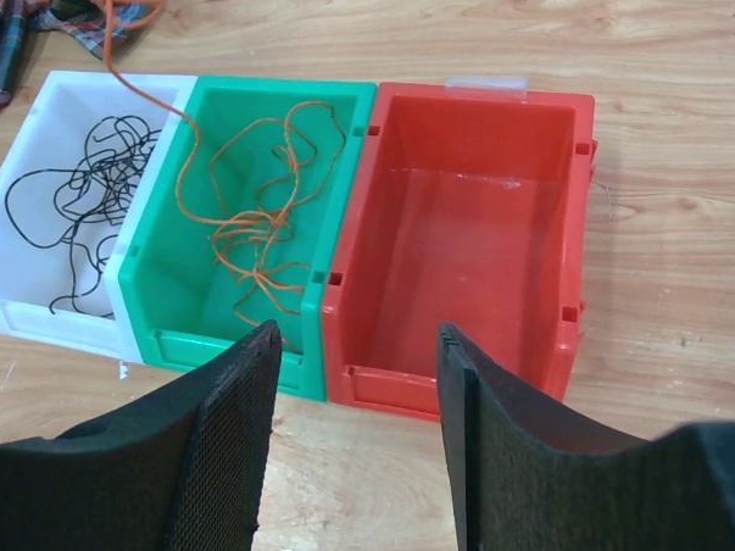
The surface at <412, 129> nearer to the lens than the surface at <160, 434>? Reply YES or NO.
NO
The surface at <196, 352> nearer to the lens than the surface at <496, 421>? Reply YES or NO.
NO
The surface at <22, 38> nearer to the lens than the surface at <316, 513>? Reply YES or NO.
NO
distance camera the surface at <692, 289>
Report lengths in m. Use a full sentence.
The surface at <692, 289> is at a depth of 0.302 m.
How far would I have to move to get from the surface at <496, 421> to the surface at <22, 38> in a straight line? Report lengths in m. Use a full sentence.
In the real scene, the surface at <496, 421> and the surface at <22, 38> are separated by 0.601 m, point to point.
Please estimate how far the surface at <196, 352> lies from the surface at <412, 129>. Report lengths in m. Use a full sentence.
Between the surface at <196, 352> and the surface at <412, 129>, the distance is 0.186 m.
